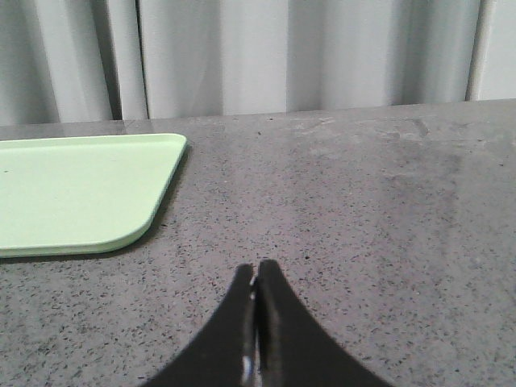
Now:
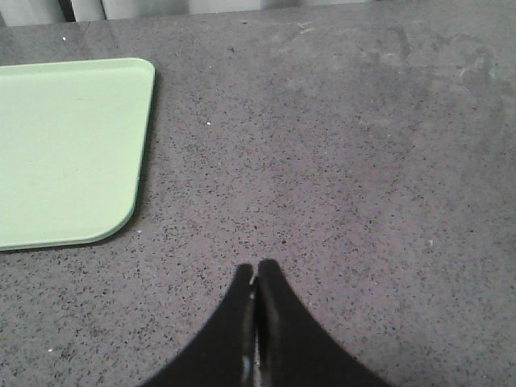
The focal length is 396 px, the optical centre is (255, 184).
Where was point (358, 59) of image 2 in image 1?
[378, 136]
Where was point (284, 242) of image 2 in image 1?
[307, 257]
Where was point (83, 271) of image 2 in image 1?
[84, 278]
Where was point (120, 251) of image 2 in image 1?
[127, 263]
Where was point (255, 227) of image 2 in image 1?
[276, 246]
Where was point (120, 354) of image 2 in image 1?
[107, 350]
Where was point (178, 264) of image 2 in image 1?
[188, 273]
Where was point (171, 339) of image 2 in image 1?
[170, 338]
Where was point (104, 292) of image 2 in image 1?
[102, 295]
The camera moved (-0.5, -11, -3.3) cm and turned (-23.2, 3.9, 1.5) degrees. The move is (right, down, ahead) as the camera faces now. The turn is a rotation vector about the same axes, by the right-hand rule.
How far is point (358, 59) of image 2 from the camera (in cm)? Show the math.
In image 1: (378, 136)
Lens distortion: small
Corrected for the turn = (378, 136) rotated by (23.2, -3.9, -1.5) degrees = (361, -46)
Shift in y = -46 - 59 = -105 px
Pixels from centre = -46 - 184 = -230 px
Depth = (focal length × move down - pixels from centre × move ahead) / shift = (396 × (-11) - (-230) × (-3.3)) / (-105) = (-4356 - 759) / (-105) = -5115 / (-105) = 48.7 cm
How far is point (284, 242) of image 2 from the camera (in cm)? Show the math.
In image 1: (307, 257)
Lens distortion: small
Corrected for the turn = (307, 257) rotated by (23.2, -3.9, -1.5) degrees = (280, 93)
Shift in y = 93 - 242 = -149 px
Pixels from centre = 93 - 184 = -91 px
Depth = (focal length × move down - pixels from centre × move ahead) / shift = (396 × (-11) - (-91) × (-3.3)) / (-149) = (-4356 - 300.3) / (-149) = -4656.3 / (-149) = 31.3 cm
